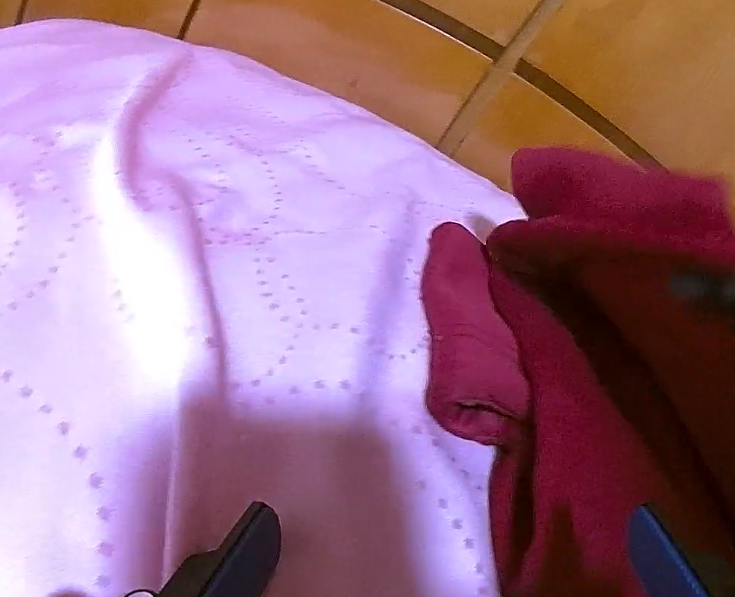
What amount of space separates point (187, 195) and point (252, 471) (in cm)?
16.6

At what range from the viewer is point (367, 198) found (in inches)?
13.03

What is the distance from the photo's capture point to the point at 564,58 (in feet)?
1.445

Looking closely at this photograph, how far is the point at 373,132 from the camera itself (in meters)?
0.430

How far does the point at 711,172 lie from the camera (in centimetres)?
44.6

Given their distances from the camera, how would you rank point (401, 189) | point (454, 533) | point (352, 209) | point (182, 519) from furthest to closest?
point (401, 189)
point (352, 209)
point (454, 533)
point (182, 519)

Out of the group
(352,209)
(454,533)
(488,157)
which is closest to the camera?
(454,533)

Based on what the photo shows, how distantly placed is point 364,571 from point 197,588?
7.4 cm

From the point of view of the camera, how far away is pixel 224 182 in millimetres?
279

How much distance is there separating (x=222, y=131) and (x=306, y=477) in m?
0.271

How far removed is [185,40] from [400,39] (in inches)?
10.93

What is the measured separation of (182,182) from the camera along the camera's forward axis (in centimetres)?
25.7

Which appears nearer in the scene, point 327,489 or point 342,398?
point 327,489

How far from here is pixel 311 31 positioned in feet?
1.608

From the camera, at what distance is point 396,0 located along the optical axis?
0.452m

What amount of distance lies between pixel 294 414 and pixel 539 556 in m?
0.105

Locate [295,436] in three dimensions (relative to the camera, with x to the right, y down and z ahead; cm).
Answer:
(-2.7, 4.9, 16.3)

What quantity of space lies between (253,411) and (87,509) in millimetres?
71

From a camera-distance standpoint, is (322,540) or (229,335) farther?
(229,335)

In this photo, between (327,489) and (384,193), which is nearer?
(327,489)

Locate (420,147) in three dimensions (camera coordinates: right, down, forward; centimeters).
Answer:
(4.8, -15.4, 46.0)

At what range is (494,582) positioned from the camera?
140 mm

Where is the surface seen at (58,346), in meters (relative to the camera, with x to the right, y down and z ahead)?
(-0.119, 0.011, 0.152)
